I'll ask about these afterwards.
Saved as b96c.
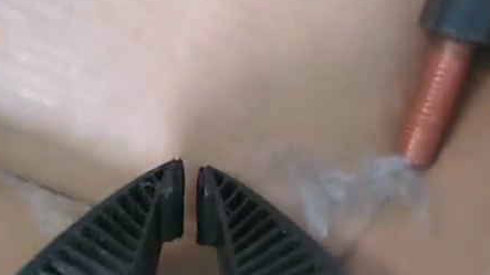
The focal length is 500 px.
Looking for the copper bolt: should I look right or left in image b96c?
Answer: Right.
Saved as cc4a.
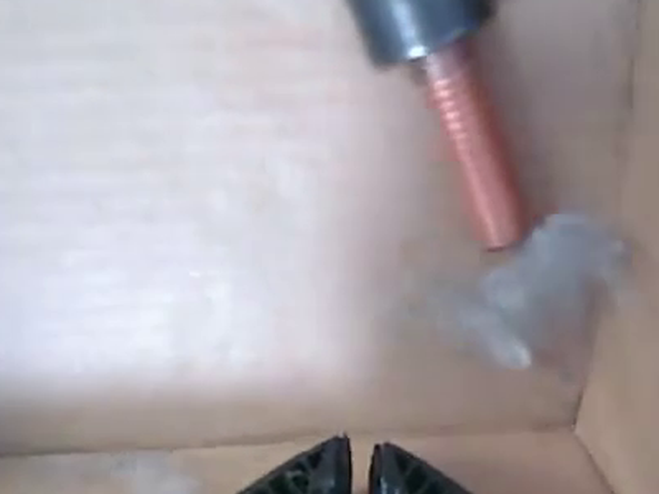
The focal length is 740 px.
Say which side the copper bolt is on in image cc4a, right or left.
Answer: Right.
